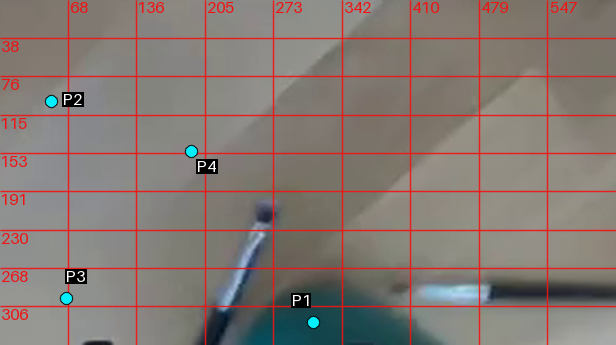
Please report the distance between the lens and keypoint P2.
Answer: Close to 18.2 centimetres.
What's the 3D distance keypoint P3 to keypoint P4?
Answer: 5.8 centimetres
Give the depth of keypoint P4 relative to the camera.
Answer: It's roughly 20.1 centimetres from the lens.
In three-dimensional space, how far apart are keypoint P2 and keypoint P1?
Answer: Close to 9.8 centimetres.
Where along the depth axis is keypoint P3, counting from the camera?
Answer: Keypoint P3 sits about 20.2 centimetres away.
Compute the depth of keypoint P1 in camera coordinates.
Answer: Maybe 21.0 centimetres.
